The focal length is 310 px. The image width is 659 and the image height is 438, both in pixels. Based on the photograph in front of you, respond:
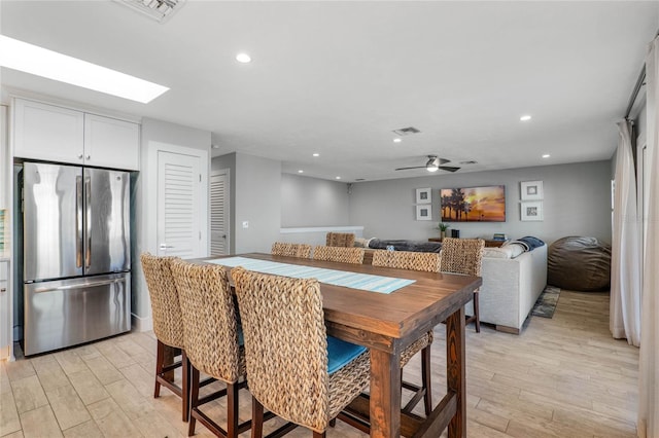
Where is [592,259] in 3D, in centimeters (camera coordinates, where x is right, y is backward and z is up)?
(464, -544, -72)

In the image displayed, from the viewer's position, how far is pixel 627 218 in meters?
3.15

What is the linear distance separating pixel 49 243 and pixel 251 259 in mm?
1946

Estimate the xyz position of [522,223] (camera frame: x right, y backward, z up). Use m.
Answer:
(4.29, -6.86, -0.10)

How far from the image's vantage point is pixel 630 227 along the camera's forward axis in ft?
10.2

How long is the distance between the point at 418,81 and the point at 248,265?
6.79ft

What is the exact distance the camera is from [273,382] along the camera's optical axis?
51.1 inches

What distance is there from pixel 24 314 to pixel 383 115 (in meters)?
4.02

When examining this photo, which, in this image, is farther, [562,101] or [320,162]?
[320,162]

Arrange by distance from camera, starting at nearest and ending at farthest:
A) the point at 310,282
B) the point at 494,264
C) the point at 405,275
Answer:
the point at 310,282, the point at 405,275, the point at 494,264

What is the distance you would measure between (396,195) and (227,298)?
7684mm

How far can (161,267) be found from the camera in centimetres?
189

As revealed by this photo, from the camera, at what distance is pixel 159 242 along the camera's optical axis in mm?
3604

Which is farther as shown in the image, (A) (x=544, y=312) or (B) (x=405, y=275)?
(A) (x=544, y=312)

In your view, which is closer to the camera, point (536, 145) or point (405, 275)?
point (405, 275)

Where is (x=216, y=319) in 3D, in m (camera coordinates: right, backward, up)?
(-0.56, -1.53, -0.50)

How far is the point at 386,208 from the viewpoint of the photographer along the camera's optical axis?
352 inches

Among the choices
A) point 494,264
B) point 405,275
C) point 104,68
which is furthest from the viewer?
point 494,264

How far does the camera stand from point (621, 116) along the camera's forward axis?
3.32m

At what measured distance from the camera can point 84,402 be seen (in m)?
2.16

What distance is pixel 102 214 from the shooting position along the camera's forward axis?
10.7 ft

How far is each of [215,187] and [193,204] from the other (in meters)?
1.75

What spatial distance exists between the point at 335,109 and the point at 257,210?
9.24ft
